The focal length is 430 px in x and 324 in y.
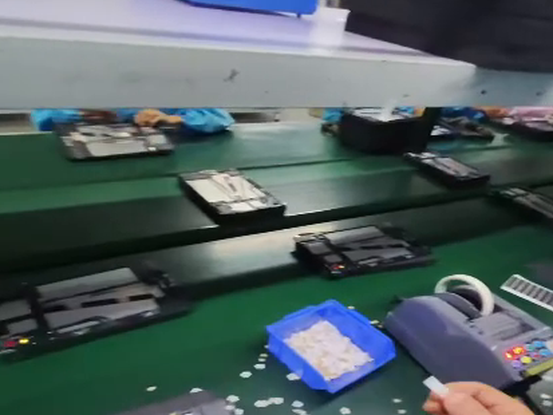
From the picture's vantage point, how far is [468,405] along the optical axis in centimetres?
28.6

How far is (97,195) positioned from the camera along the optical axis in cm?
93.4

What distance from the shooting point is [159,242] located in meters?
0.808

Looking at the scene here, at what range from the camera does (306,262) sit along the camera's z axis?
0.793 m

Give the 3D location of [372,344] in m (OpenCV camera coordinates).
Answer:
(0.133, 0.249, 0.545)

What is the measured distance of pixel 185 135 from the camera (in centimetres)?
134.8

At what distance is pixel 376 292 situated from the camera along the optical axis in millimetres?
709

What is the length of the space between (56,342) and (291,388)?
31.4 centimetres

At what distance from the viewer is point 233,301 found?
65.6cm

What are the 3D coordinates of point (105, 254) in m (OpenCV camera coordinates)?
(-0.289, 0.110, 0.745)

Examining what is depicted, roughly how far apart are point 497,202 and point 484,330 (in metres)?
0.825

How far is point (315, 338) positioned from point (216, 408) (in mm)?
304

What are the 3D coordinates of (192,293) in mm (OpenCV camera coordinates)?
(-134, 180, 667)

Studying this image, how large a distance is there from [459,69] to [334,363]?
0.468m

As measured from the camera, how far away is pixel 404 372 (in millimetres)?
526

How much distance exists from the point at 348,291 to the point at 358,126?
867mm

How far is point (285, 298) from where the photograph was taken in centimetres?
67.7
